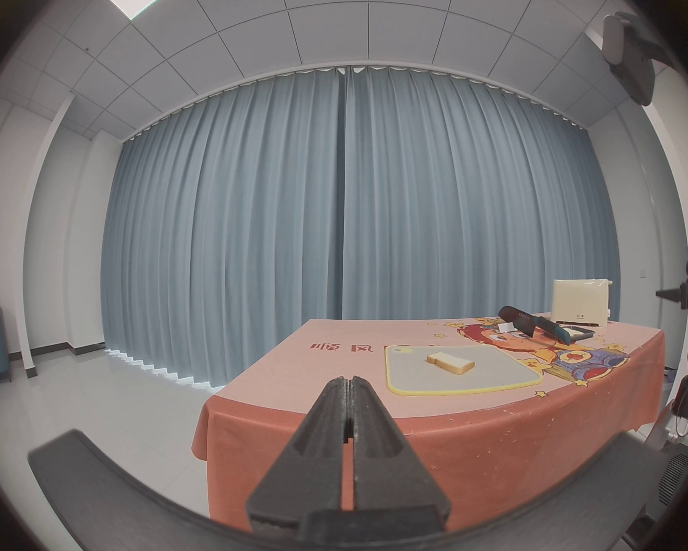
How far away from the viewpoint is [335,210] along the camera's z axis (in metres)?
1.268

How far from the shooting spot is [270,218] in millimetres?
1307

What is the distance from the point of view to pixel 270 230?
131.0cm

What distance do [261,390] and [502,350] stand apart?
1.575 feet

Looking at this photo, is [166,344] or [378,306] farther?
[166,344]

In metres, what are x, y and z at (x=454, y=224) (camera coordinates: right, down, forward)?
(0.743, -0.347, 1.220)

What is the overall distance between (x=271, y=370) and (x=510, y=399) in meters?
0.365

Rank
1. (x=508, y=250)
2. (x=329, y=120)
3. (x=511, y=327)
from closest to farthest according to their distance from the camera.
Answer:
(x=511, y=327) → (x=508, y=250) → (x=329, y=120)

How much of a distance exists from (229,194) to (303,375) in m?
1.532

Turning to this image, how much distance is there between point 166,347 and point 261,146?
1958mm

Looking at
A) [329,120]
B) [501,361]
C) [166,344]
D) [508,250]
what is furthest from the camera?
[166,344]

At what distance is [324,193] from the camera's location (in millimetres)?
1270

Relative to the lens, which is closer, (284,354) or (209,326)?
(284,354)

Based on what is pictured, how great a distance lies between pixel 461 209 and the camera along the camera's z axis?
1.212m

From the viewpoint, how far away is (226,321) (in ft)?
4.344

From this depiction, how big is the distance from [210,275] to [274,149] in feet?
3.550

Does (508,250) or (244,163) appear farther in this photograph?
(244,163)

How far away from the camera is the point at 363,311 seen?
4.124ft

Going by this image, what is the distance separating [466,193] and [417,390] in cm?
144.7

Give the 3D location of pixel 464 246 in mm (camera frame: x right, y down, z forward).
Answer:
(801, -197, 1201)

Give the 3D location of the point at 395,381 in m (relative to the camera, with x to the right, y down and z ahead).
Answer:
(0.078, 0.159, 0.273)

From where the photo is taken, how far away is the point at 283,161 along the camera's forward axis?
4.294ft

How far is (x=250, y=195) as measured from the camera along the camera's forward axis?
131.6 centimetres
